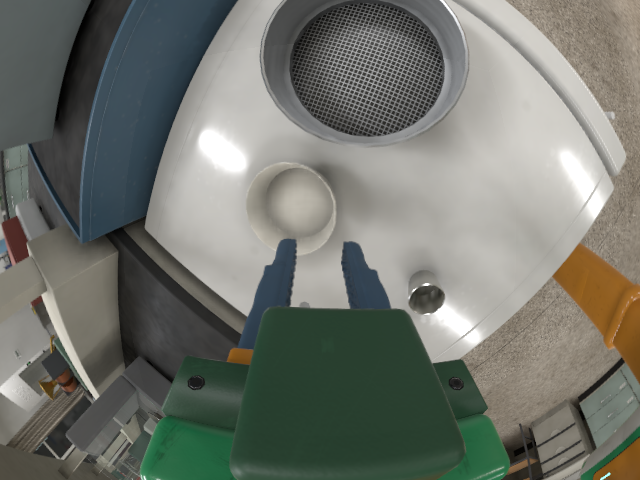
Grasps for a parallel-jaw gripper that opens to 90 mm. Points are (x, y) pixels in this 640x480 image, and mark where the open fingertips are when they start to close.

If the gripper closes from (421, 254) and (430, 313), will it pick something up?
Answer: Yes

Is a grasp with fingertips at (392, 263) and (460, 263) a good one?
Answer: No

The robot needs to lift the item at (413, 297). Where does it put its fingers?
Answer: [[398, 292], [449, 279]]

